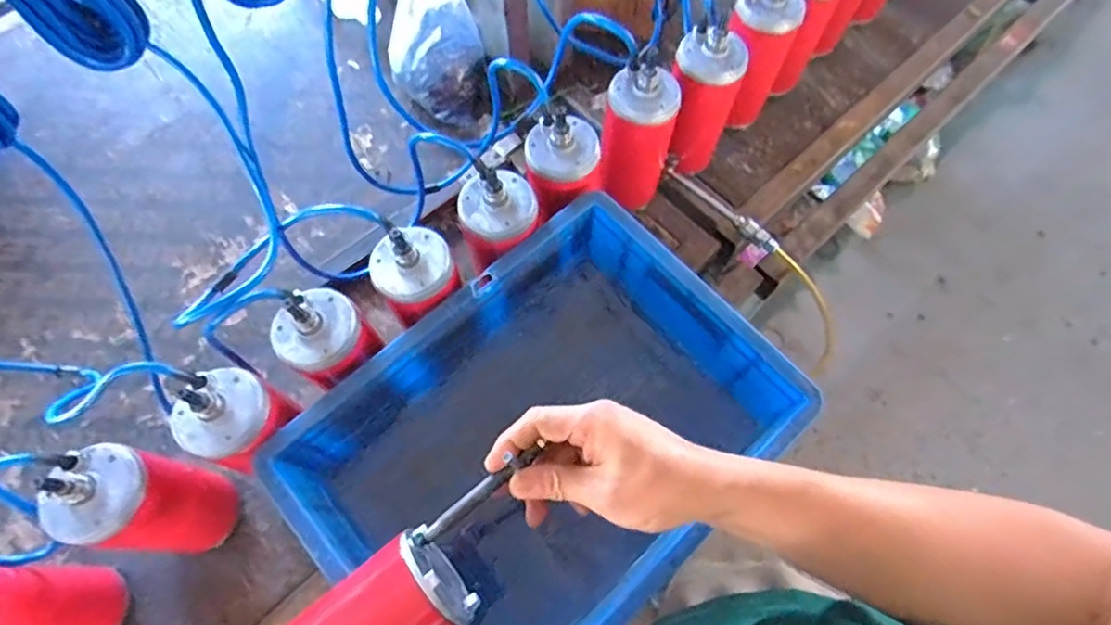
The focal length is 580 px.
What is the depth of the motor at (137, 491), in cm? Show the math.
Edge pixels: (36, 493), (239, 503)
Actual size ≈ 17.9 cm
Apparent size = √((239 - 36)² + (503 - 493)²) = 203 px
Depth = focal length × actual size / apparent size = 580 × 17.9 / 203 = 51.1 cm
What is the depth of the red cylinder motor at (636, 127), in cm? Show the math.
Edge pixels: (653, 62), (617, 200)
Actual size ≈ 16.4 cm
Apparent size = √((653 - 617)² + (200 - 62)²) = 143 px
Depth = focal length × actual size / apparent size = 580 × 16.4 / 143 = 66.5 cm
